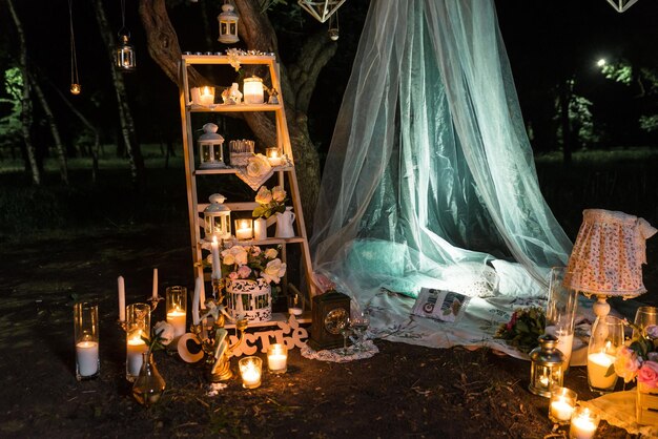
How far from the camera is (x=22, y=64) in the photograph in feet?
40.4

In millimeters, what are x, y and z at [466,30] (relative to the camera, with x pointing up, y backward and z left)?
(1412, -4859, -1027)

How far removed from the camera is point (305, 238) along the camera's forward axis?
184 inches

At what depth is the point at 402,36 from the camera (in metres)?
4.90

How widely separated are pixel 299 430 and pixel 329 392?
0.48 metres

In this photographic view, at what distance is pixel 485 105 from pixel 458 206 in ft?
3.30

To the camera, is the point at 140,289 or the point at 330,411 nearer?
the point at 330,411

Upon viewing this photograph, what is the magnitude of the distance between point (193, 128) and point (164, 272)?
28.3ft

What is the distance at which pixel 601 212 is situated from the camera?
367cm

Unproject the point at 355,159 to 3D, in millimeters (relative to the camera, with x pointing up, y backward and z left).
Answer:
(460, -4938, -204)

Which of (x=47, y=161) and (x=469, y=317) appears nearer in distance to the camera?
(x=469, y=317)

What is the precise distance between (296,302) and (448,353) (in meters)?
1.15

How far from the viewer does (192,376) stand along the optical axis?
3.94 metres

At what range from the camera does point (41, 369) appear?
4105 mm

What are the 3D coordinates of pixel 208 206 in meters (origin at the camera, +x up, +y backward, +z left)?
(0.09, -4.65, 0.86)

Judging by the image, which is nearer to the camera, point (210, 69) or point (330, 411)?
point (330, 411)

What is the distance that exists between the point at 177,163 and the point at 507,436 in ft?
80.4

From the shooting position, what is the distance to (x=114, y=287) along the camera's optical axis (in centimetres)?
618

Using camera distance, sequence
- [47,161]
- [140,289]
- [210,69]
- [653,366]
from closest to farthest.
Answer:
[653,366] < [140,289] < [210,69] < [47,161]

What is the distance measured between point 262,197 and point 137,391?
1.64 m

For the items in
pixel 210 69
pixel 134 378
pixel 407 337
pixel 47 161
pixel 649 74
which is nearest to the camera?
pixel 134 378

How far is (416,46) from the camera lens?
5.11 meters

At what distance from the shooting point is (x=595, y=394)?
3645mm
